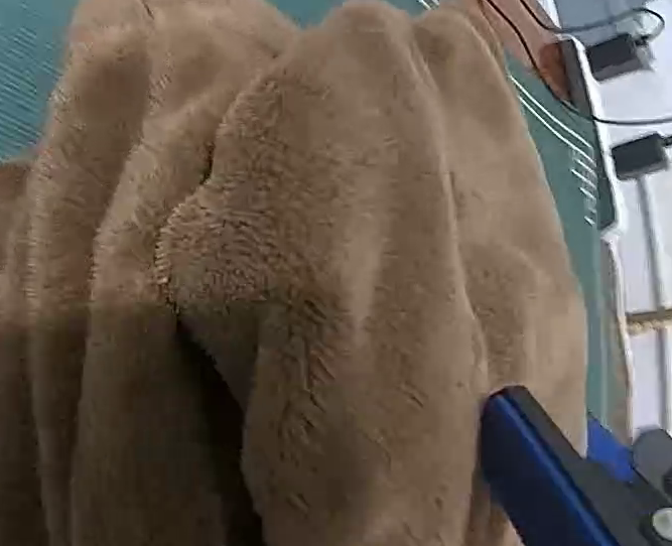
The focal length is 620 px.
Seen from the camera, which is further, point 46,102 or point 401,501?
point 46,102

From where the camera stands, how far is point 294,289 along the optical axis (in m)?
0.093

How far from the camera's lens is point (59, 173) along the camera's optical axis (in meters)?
0.111

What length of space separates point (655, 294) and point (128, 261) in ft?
5.049

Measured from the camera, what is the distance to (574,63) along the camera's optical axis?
2.216 ft

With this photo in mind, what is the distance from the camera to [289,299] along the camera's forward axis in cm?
9.3

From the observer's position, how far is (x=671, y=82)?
144.3 cm

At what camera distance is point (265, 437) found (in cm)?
9.2

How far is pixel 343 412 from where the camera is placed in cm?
9.3

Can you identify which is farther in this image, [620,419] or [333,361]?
[620,419]

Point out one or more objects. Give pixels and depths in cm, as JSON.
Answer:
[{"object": "brown fluffy garment", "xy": [281, 293], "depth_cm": 9.3}]

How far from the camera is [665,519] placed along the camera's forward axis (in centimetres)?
7.8

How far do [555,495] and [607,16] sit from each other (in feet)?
5.284

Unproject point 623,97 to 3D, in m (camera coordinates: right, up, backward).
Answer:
(0.815, 0.454, -1.533)

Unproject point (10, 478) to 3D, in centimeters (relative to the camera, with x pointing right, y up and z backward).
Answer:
(-6.7, -4.6, -11.4)

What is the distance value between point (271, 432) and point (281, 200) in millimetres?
36

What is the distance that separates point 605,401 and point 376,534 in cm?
54.6

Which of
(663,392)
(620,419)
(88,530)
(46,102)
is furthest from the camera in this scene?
(663,392)
